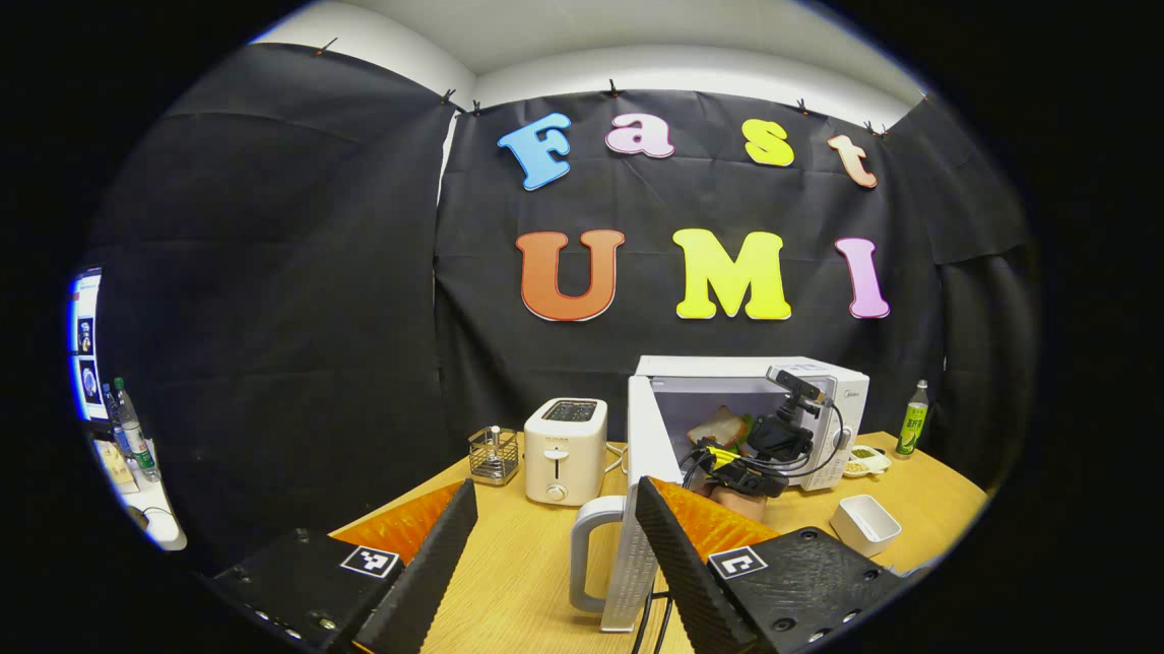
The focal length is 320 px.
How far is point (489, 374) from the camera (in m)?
0.935
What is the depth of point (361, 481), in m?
0.659
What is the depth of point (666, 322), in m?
0.833
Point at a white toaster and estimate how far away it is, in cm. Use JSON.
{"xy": [567, 422], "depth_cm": 48.1}
